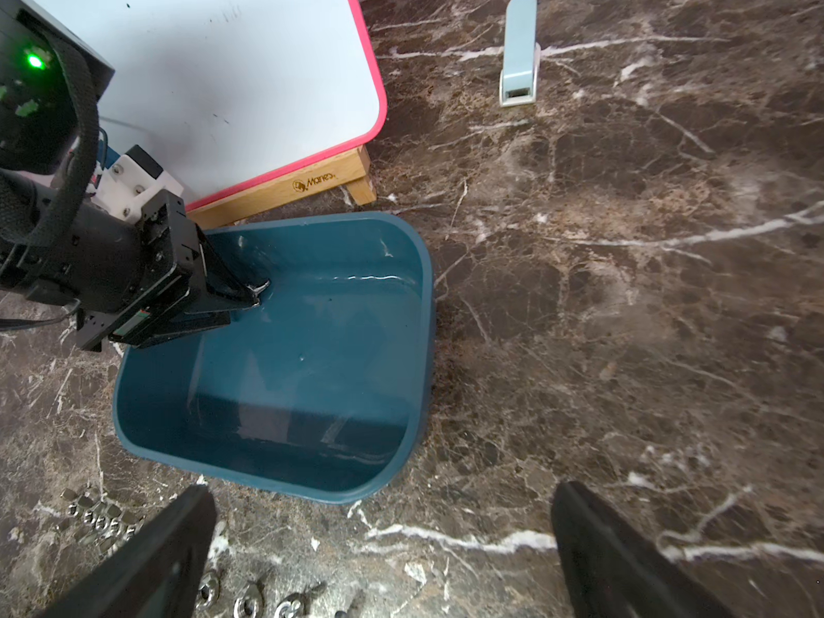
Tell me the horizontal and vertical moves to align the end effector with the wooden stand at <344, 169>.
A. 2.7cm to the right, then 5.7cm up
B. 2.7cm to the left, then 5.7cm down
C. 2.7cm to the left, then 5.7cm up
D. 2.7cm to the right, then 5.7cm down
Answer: C
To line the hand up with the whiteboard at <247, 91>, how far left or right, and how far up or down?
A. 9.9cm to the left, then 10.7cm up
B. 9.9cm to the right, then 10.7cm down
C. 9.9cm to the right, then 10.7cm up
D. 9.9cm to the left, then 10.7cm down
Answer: A
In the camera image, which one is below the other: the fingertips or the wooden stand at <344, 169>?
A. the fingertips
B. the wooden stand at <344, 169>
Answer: A
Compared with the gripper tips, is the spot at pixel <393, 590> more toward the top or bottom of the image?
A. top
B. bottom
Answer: B
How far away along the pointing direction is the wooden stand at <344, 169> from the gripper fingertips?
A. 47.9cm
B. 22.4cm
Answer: B
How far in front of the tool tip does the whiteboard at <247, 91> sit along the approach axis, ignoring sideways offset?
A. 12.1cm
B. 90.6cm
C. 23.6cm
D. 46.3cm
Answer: C
